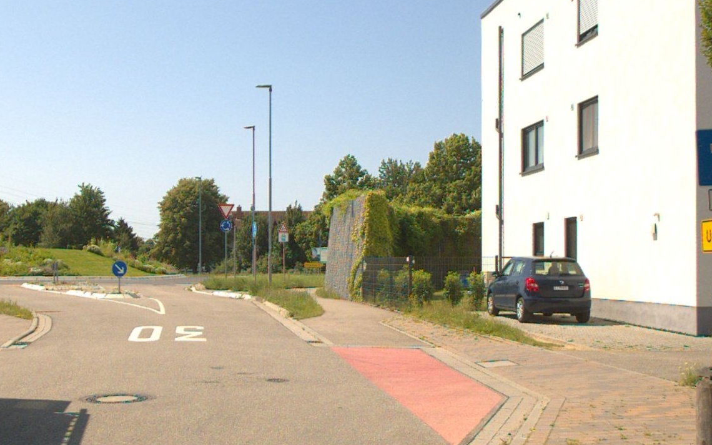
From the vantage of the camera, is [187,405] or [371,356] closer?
[187,405]

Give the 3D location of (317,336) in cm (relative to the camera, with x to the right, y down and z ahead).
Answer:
(-78, 220, 2038)

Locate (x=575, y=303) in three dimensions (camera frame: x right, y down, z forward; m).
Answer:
(5.00, 1.77, 23.51)

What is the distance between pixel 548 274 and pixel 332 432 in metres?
15.4

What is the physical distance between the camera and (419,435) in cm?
893

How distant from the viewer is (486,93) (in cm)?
3648

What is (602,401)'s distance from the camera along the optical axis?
11.1 m

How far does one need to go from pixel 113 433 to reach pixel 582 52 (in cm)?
2119

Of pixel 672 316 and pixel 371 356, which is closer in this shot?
pixel 371 356

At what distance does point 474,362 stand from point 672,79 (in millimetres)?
9233

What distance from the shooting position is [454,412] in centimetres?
1037

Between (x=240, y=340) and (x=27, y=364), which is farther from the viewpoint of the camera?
(x=240, y=340)

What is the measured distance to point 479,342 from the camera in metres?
18.9

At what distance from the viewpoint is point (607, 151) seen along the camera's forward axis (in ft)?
83.9

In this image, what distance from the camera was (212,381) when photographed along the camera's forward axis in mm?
12407

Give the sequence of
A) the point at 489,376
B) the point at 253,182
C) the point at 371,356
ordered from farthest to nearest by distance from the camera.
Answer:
the point at 253,182
the point at 371,356
the point at 489,376

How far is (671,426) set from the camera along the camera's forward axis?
9.31 m

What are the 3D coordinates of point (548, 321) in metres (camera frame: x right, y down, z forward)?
(4.46, 2.20, 23.86)

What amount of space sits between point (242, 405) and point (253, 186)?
149 ft

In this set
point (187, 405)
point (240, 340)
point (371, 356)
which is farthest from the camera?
point (240, 340)

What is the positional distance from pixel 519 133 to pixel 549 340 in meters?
14.5

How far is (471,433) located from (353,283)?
28.1 metres

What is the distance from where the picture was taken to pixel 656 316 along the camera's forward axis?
2272cm
